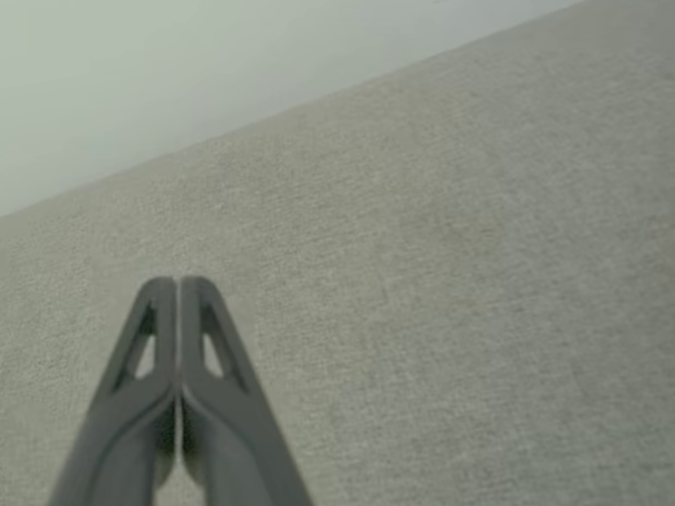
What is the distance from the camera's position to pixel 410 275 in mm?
298

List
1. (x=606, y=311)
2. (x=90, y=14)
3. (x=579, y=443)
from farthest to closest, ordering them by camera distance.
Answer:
1. (x=90, y=14)
2. (x=606, y=311)
3. (x=579, y=443)

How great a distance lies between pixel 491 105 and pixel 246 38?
321 millimetres

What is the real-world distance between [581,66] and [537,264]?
0.165 m

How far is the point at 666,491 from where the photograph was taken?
0.694 ft

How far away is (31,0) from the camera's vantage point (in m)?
0.572

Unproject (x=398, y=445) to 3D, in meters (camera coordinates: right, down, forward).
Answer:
(0.020, 0.068, 0.236)

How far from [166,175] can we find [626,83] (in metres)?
0.283

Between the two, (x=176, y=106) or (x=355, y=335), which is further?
(x=176, y=106)

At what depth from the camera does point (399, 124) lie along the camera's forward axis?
405 millimetres

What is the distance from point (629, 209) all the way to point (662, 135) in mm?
54

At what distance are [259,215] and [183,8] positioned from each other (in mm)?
335

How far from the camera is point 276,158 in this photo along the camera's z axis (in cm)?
42.0

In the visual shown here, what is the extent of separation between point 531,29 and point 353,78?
0.748ft

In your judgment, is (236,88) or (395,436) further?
(236,88)

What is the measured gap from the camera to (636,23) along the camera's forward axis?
0.422 m

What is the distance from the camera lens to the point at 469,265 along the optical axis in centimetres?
29.3

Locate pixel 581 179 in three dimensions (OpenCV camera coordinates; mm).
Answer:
(105, -33, 320)

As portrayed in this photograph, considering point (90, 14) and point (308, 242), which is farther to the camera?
point (90, 14)

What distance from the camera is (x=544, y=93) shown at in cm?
38.6

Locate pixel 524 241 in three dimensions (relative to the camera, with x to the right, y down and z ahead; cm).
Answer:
(7.6, -0.5, 29.7)

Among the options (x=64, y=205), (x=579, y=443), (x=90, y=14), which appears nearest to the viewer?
(x=579, y=443)

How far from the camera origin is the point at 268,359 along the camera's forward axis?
278mm
